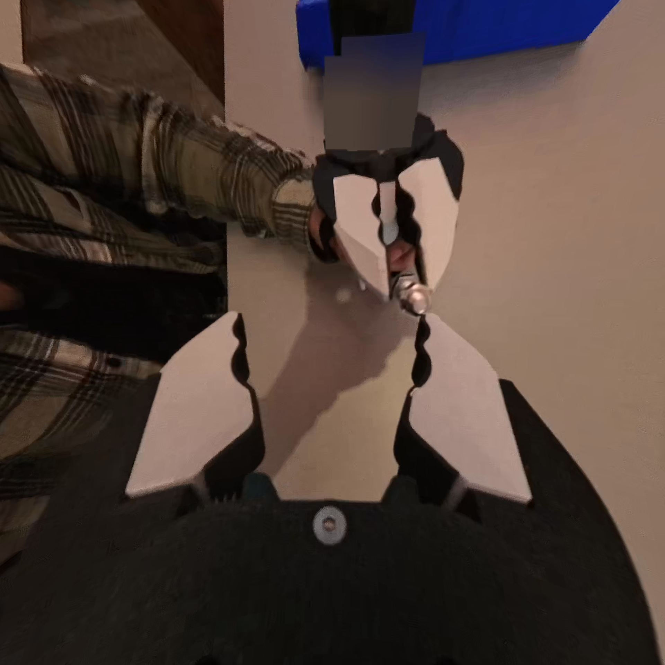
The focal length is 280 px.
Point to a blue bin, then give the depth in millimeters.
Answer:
(504,28), 262 millimeters

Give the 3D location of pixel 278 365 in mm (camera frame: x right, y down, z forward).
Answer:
(-73, 44, 377)

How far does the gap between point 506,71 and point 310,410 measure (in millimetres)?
443

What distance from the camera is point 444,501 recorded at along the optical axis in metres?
0.065

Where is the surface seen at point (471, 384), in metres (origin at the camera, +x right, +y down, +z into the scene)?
(0.042, 0.016, 0.085)

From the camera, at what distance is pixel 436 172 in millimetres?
166

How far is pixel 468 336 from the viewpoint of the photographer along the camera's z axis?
32.5 cm

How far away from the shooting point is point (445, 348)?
10.1 cm

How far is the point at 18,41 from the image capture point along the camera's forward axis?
1279 millimetres

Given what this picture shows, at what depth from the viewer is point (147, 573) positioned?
0.043 metres

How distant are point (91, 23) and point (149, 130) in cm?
169.4

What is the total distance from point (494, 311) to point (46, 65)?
214.2cm

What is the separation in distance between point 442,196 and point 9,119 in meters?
0.369

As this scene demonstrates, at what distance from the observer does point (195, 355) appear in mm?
95

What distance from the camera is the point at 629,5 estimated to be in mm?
270

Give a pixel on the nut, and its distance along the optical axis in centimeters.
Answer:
(414, 298), 12.3 centimeters

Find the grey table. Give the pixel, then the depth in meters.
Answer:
[557,251], 0.299 meters

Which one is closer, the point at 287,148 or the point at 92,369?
the point at 92,369

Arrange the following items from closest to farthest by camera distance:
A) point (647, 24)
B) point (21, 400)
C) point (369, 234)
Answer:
1. point (369, 234)
2. point (21, 400)
3. point (647, 24)

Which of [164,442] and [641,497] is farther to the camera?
[641,497]
